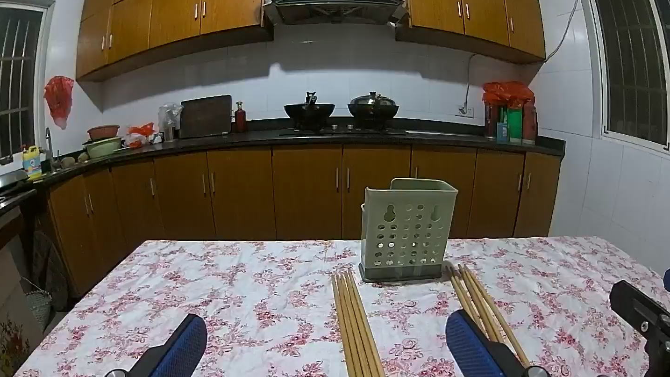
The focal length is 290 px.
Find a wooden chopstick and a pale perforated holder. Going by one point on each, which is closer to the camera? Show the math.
Wooden chopstick: at (378, 372), depth ≈ 26.4 cm
Pale perforated holder: at (406, 220), depth ≈ 39.3 cm
Compare the depths: 26.4 < 39.3
Closer to the camera: wooden chopstick
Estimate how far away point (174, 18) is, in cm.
132.0
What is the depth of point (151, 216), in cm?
162.7
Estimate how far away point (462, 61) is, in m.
1.78
